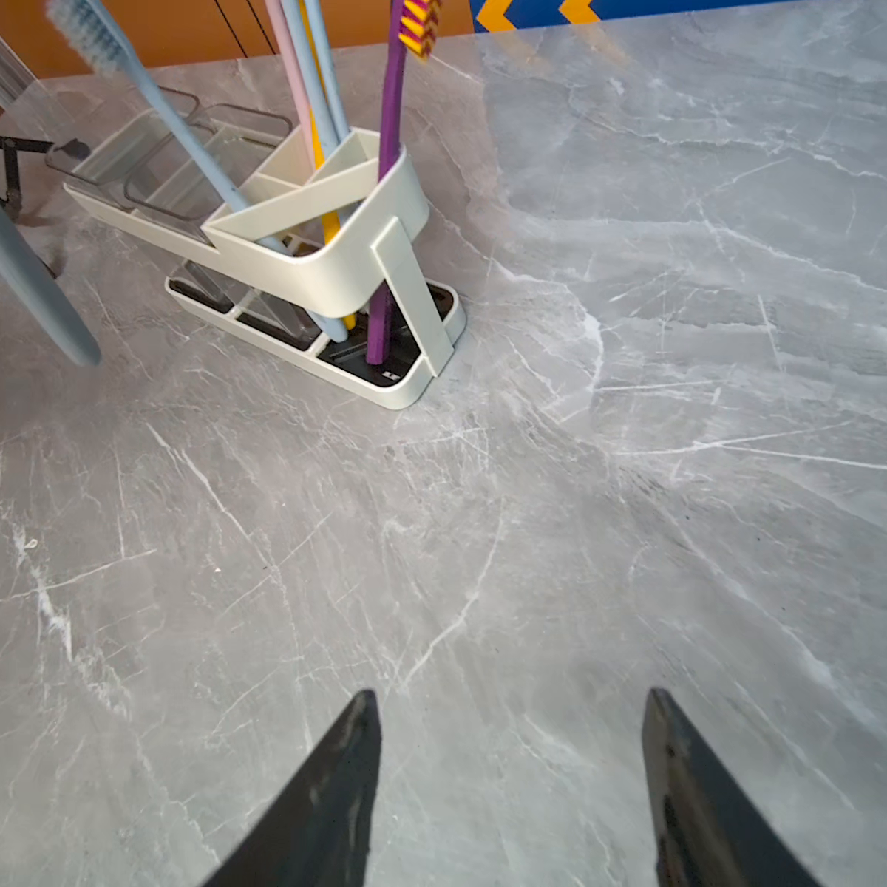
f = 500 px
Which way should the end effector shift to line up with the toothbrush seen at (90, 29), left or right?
left

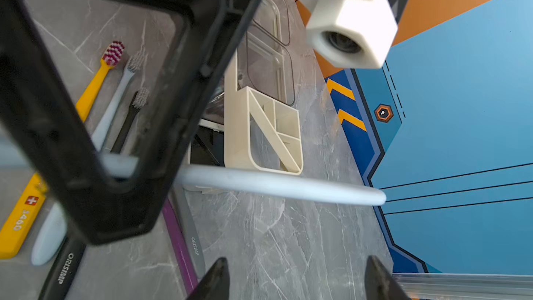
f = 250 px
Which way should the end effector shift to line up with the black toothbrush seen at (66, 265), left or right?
left

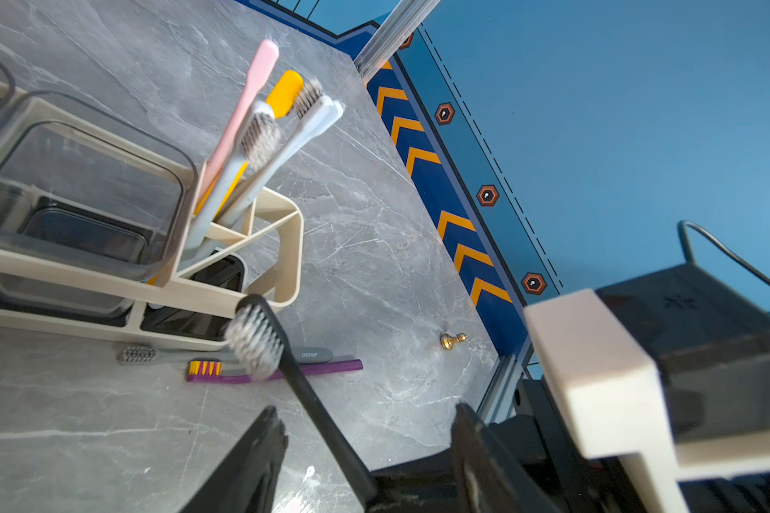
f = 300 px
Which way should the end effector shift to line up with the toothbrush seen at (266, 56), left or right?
left

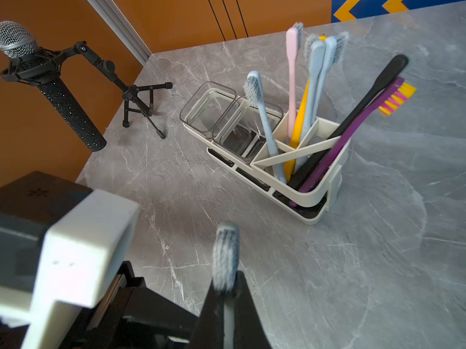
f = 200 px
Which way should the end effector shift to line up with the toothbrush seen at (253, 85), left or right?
right

